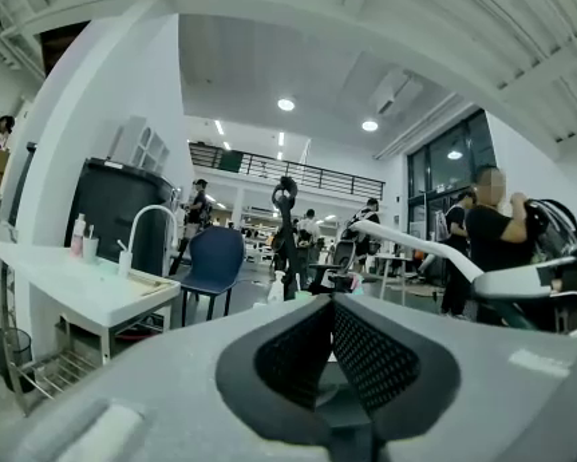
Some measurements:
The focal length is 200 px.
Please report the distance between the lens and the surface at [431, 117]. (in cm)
348.8 centimeters
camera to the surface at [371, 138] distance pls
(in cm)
515.4 centimeters
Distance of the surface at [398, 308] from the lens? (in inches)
3.4 inches
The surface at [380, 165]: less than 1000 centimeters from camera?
yes
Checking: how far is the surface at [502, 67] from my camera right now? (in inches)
29.5 inches
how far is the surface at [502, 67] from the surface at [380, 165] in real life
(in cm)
518.1 centimeters
